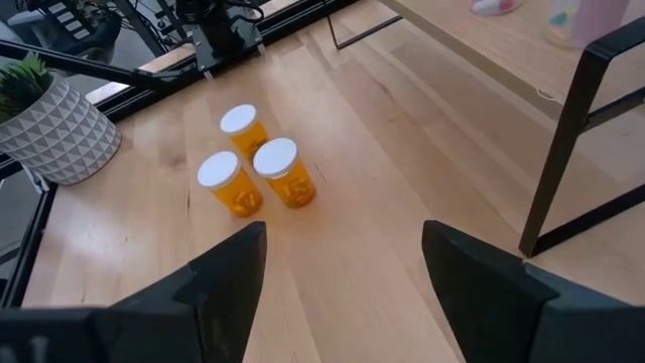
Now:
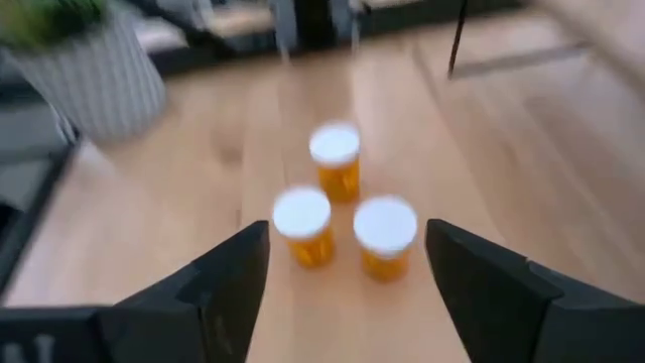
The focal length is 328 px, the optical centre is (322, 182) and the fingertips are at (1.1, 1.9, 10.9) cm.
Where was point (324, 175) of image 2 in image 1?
[238, 143]
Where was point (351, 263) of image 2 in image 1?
[275, 203]
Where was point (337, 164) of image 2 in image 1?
[242, 132]
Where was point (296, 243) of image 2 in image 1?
[230, 200]
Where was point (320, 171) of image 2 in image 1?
[234, 141]
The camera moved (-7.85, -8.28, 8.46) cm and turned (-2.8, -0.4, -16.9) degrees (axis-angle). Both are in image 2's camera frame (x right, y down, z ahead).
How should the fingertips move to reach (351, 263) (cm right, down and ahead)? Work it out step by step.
Same point in image 1: (275, 203)
Lens distortion: small
With the camera's turn undone = (275, 203) rotated by (2.8, 0.4, 16.9) degrees = (276, 173)
Shift in y = 173 - 263 = -90 px
Pixels from centre = 173 - 182 = -9 px
Depth = (focal length * move down - pixels from centre * move ahead) / shift = (328 * (-8.28) - (-9) * 8.46) / (-90) = (-2715.84 - (-76.14)) / (-90) = -2639.7 / (-90) = 29.3 cm
Right of the camera = (x - centre x) * depth / focal length = (351 - 322) * 29.3 / 328 = 2.6 cm
Down from the camera = (y - centre y) * depth / focal length = (263 - 182) * 29.3 / 328 = 7.2 cm
From the fingertips = (right, down, depth) - fingertips = (2.6, 7.2, 29.3) - (1.1, 1.9, 10.9) = (1.5, 5.3, 18.4) cm
Is that point where the fingertips would close? no
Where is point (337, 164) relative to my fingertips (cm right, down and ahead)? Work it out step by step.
Same point in image 1: (242, 132)
Lens distortion: small
With the camera's turn undone = (242, 132) rotated by (2.8, 0.4, 16.9) degrees = (264, 95)
Shift in x = 264 - 337 = -73 px
Pixels from centre = 264 - 322 = -58 px
Depth = (focal length * move right - pixels from centre * move ahead) / shift = (328 * (-7.85) - (-58) * 8.46) / (-73) = (-2574.8 - (-490.68)) / (-73) = -2084.12 / (-73) = 28.5 cm
Right of the camera = (x - centre x) * depth / focal length = (337 - 322) * 28.5 / 328 = 1.3 cm
Down from the camera = (y - centre y) * depth / focal length = (164 - 182) * 28.5 / 328 = -1.6 cm
From the fingertips = (right, down, depth) - fingertips = (1.3, -1.6, 28.5) - (1.1, 1.9, 10.9) = (0.2, -3.5, 17.6) cm
Is that point where the fingertips would close? no
